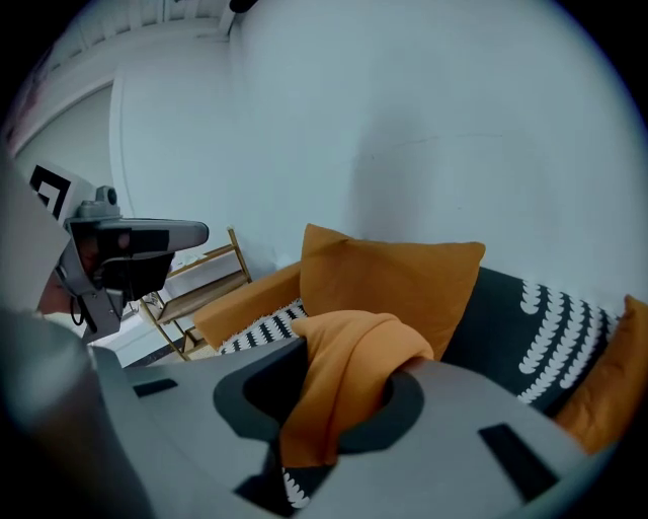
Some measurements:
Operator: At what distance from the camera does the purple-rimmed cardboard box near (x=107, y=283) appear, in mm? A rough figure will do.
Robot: No purple-rimmed cardboard box in view, so I can't say.
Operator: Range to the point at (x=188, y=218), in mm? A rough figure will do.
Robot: 819 millimeters
